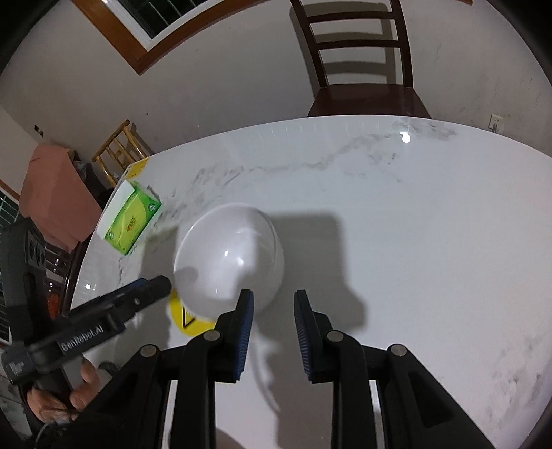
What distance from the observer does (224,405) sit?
0.589 feet

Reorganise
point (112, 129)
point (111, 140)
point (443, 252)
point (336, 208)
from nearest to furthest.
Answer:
point (443, 252) < point (336, 208) < point (111, 140) < point (112, 129)

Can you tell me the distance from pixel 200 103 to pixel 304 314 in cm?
115.5

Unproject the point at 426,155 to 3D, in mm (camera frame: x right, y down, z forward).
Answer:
(205, -111, 210)

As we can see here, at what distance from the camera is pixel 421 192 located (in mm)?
197

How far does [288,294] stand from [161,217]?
294 millimetres

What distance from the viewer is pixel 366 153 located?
0.817 feet

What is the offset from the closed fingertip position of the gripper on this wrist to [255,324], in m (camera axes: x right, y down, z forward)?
(-0.019, 0.053, 0.083)

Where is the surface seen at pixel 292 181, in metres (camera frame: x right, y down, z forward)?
(0.026, -0.077, 0.275)

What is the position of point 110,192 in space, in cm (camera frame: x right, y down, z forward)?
(-205.5, -59.3, 207.3)

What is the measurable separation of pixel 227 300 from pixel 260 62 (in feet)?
2.981

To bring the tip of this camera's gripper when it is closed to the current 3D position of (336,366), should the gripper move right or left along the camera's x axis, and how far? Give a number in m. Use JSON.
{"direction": "right", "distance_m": 0.022}

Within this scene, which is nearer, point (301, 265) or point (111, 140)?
point (301, 265)

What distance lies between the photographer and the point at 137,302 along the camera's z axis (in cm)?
13.6

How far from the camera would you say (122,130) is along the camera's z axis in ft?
3.229

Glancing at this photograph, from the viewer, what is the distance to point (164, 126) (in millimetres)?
1064

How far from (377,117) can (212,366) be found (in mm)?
369

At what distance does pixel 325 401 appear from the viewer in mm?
150

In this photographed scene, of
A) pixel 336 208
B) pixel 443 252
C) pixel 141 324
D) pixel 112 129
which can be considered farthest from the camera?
pixel 112 129

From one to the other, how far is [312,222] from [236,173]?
165 mm

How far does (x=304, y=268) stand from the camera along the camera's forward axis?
0.219 meters

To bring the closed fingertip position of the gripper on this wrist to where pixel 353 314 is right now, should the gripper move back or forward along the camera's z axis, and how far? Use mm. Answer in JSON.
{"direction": "forward", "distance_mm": 50}

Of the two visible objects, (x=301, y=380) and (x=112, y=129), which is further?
(x=112, y=129)

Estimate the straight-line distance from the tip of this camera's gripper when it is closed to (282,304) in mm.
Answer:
88

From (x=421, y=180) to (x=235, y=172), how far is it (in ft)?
0.897

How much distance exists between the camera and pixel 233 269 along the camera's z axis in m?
0.247

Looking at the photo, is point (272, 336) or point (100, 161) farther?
point (100, 161)
